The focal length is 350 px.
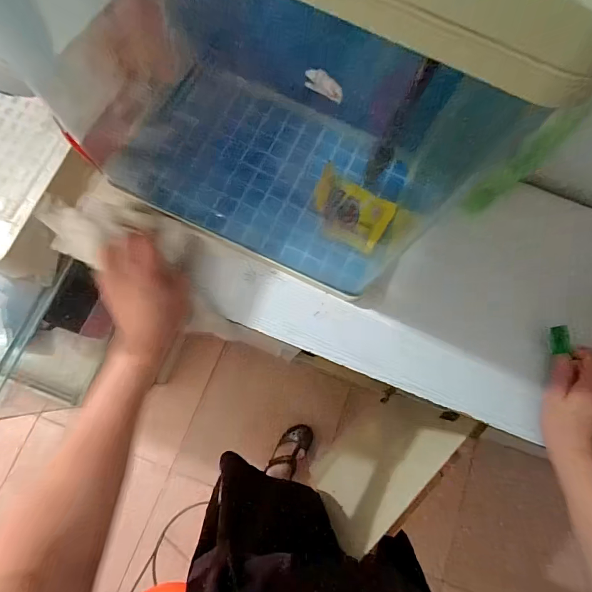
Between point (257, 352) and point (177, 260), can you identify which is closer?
point (177, 260)

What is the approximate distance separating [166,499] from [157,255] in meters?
1.101

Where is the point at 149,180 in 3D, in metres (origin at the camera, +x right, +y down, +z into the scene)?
(-0.195, -0.154, 0.467)

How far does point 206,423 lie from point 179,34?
117.8 centimetres

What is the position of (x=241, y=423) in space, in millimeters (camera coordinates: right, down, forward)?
(-206, 486, 1327)

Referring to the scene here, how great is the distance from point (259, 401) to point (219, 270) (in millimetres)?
1012

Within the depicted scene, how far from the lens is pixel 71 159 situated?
463 mm

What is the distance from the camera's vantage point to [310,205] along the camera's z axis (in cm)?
47.4

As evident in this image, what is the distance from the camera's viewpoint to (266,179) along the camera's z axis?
1.565 feet

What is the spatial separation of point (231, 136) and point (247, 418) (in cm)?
110.4

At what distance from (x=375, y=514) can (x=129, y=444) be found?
0.478 meters

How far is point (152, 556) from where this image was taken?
1.108 metres

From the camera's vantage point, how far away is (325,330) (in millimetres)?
448

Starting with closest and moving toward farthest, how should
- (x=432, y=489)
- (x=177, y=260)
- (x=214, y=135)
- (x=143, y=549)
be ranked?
1. (x=177, y=260)
2. (x=214, y=135)
3. (x=432, y=489)
4. (x=143, y=549)

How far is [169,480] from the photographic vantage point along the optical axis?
1192mm

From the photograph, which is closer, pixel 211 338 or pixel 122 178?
pixel 122 178

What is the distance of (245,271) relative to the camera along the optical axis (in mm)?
450

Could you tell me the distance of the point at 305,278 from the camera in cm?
45.7

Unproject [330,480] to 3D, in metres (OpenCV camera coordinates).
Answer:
(0.090, 0.477, 0.903)

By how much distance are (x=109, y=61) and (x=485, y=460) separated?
0.732 m

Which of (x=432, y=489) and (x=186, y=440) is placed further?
(x=186, y=440)

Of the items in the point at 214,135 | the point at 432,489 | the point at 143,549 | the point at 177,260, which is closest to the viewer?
the point at 177,260

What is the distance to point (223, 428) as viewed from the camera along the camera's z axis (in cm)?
130.7
